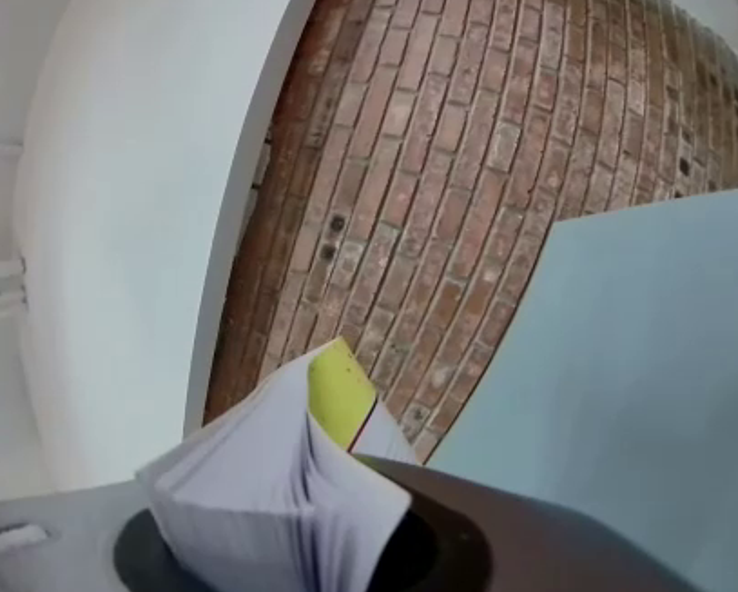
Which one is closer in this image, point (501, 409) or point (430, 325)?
point (501, 409)

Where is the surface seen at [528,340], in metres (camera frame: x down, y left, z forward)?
(0.076, -0.295, 0.489)

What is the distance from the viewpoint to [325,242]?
2.083 ft

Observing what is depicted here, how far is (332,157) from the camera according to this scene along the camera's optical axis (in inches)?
23.79

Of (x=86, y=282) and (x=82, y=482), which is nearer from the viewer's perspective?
(x=86, y=282)

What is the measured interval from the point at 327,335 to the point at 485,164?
0.519m

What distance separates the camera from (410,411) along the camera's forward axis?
0.653 meters

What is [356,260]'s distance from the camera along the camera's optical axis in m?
0.628

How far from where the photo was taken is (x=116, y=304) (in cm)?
61.9

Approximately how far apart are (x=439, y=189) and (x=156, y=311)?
0.751 metres

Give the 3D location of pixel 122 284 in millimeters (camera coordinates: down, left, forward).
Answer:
(-49, 704, 603)

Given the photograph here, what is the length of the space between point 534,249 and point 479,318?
0.185m

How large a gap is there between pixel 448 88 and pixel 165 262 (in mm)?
773

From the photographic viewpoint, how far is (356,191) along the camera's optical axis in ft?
1.995

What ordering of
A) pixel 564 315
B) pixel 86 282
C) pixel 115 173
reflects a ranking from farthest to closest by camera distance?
pixel 86 282 → pixel 115 173 → pixel 564 315

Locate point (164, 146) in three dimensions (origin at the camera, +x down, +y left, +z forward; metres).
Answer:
(-0.385, 0.479, 0.519)

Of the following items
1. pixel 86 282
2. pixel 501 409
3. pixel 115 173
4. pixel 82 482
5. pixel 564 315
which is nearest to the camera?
pixel 564 315

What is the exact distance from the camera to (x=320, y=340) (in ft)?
2.196

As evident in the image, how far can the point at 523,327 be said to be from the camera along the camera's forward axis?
1.743 ft

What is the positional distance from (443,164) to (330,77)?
0.341m

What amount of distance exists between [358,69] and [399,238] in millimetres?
416

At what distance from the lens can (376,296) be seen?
24.90 inches

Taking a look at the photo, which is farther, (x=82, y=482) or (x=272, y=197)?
(x=82, y=482)
